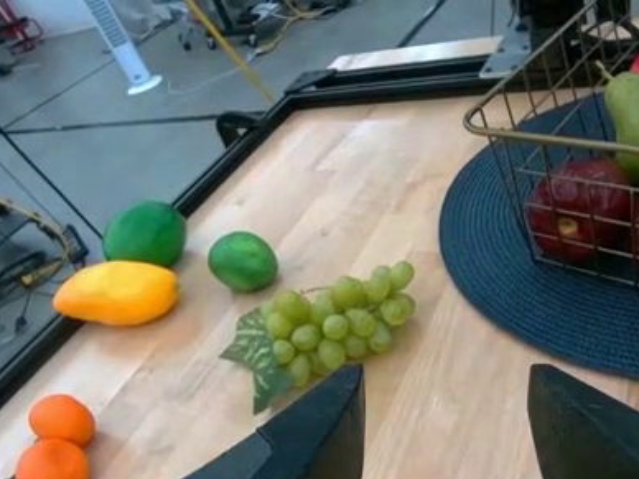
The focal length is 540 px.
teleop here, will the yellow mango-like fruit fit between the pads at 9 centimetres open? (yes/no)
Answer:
Yes.
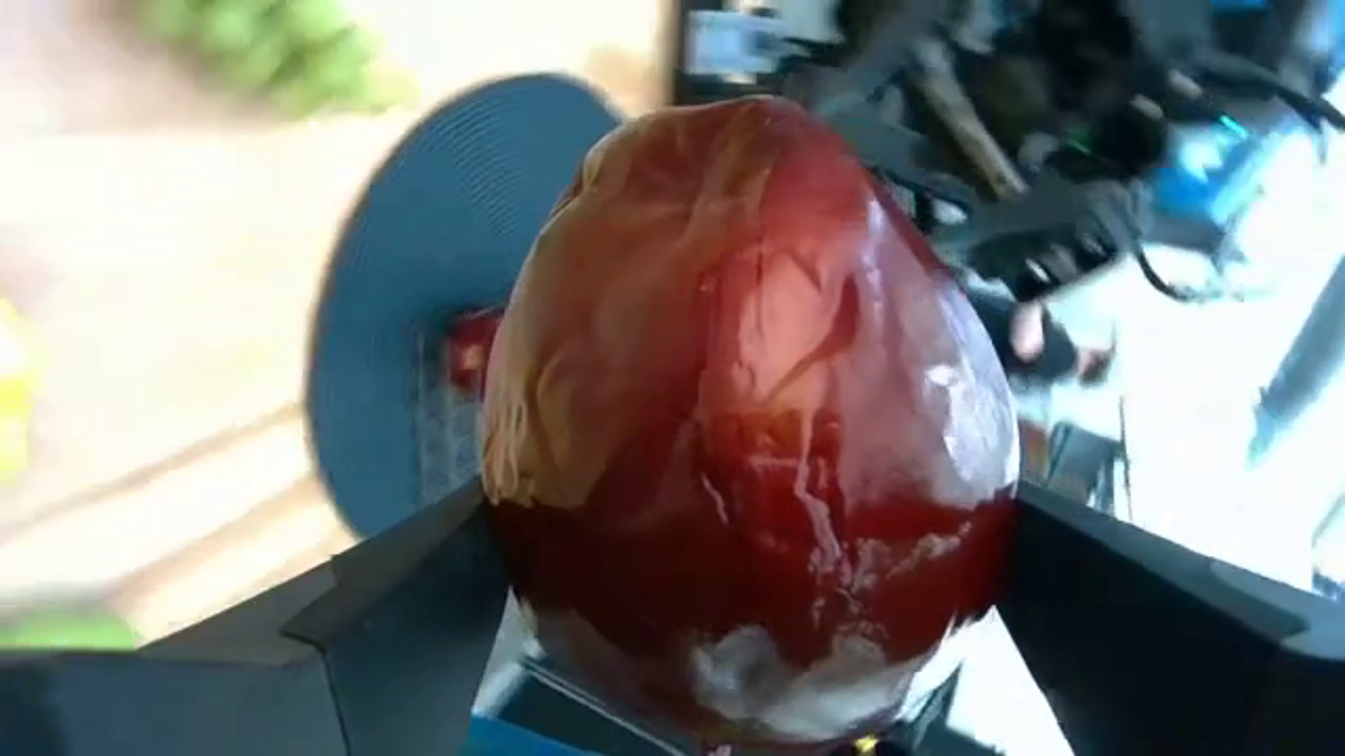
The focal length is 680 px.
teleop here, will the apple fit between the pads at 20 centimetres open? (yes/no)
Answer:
Yes.
